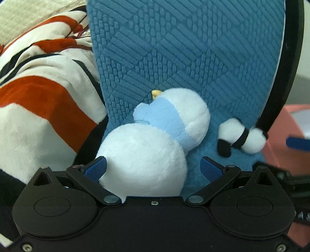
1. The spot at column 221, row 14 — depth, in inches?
The depth is 6.1 in.
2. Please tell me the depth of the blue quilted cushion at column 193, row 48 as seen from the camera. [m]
Its depth is about 0.200 m.
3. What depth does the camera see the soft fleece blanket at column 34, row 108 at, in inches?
It's roughly 7.4 in from the lens.
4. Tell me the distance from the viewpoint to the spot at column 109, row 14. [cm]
17.2 cm from the camera.
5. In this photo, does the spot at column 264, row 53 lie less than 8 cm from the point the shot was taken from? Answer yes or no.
No
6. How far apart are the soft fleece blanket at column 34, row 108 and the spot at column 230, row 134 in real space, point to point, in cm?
37.1 cm or so.
